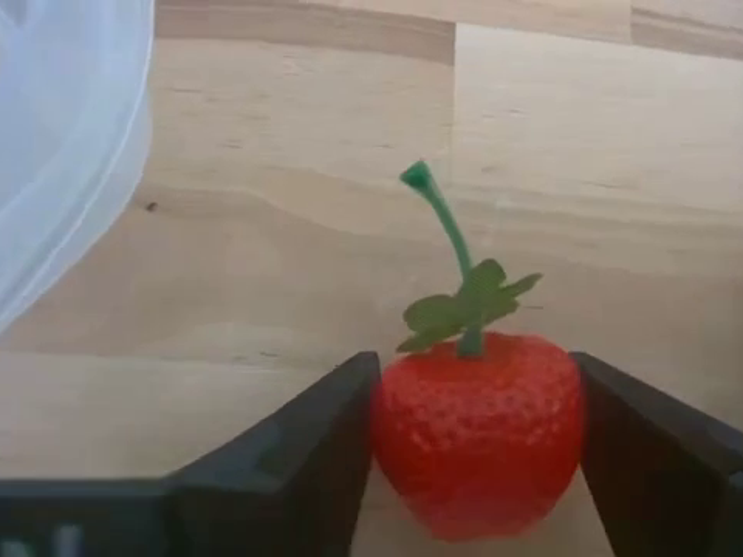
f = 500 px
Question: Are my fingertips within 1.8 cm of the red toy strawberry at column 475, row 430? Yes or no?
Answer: no

